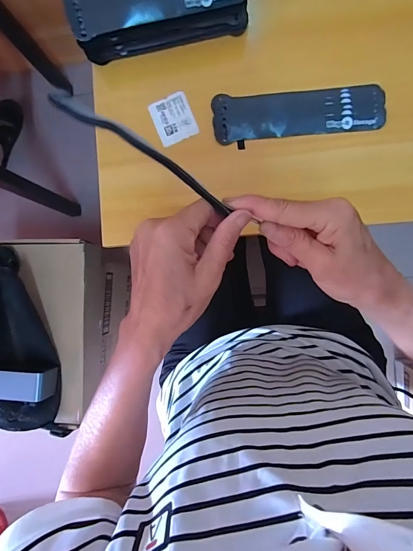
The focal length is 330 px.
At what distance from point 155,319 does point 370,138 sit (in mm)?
395

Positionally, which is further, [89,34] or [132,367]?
[89,34]

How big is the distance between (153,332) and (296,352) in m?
0.222

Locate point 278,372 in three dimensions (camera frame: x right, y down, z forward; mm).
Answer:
(74, 100, 334)

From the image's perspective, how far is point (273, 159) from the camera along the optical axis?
1.420 ft

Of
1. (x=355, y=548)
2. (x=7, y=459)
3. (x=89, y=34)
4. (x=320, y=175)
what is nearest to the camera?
(x=355, y=548)

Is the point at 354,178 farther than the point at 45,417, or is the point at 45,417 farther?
the point at 45,417

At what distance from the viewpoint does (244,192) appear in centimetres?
44.1

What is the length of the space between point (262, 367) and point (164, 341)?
0.507 feet

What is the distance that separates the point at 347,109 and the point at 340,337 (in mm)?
279

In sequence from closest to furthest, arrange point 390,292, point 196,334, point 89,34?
point 390,292
point 89,34
point 196,334

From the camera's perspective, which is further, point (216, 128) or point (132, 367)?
point (216, 128)

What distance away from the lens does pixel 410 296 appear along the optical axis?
9.06 inches

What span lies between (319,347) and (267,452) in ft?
0.702

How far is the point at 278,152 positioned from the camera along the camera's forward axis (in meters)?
0.431

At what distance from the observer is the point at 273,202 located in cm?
23.1

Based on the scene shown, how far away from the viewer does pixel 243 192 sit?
441 mm

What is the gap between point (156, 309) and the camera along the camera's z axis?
230 millimetres

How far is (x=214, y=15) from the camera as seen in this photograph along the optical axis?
0.378 metres

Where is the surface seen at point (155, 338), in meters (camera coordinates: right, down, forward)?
(-0.036, 0.045, 0.235)

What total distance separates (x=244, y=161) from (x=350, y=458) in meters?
0.338

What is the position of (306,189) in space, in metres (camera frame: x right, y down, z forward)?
(0.143, -0.124, 0.469)

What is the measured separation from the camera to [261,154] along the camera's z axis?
420 mm
